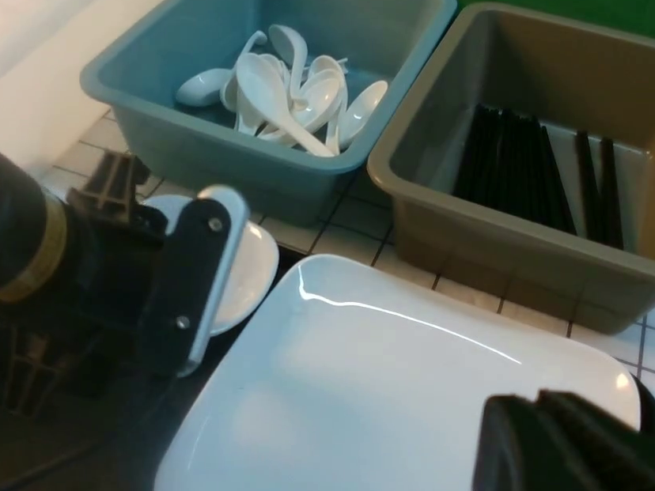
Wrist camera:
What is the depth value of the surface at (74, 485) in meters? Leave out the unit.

0.396

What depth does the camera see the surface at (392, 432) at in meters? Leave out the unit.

0.445

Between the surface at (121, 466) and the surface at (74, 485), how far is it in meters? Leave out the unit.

0.028

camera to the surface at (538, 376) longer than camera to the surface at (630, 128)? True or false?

false

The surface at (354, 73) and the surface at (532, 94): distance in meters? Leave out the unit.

0.176

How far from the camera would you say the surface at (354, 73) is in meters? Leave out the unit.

0.751

